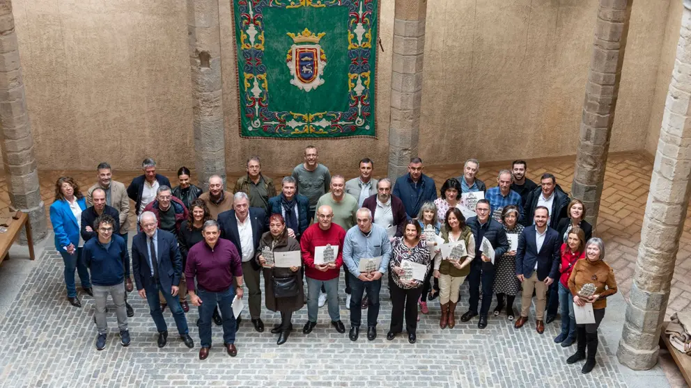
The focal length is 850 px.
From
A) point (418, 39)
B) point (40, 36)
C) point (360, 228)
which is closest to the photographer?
point (360, 228)

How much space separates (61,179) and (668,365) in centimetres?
735

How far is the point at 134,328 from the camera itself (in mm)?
10141

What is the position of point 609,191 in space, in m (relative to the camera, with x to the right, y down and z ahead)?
(4.37, -0.04, 14.12)

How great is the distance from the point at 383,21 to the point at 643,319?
625 centimetres

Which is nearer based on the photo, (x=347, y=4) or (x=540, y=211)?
(x=540, y=211)

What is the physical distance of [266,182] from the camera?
1055 cm

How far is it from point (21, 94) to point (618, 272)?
842 cm

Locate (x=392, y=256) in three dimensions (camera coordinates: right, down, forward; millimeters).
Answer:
(524, 702, 9500)

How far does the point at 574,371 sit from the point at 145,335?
16.2ft

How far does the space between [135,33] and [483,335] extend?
722 centimetres

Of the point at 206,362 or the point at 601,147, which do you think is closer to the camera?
the point at 206,362

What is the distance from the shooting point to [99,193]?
31.6 feet

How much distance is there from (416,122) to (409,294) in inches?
114

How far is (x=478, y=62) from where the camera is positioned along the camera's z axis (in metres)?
14.0

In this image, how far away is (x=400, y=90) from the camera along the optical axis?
37.0ft

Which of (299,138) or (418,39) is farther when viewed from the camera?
(299,138)

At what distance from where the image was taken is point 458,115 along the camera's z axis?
47.2ft

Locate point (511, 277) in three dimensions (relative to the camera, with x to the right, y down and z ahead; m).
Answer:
(1.96, 0.98, 10.05)

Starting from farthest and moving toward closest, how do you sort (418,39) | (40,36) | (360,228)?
1. (40,36)
2. (418,39)
3. (360,228)

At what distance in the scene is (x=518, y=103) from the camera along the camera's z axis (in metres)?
14.5

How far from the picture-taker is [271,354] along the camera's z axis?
973cm

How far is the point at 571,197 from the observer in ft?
39.9
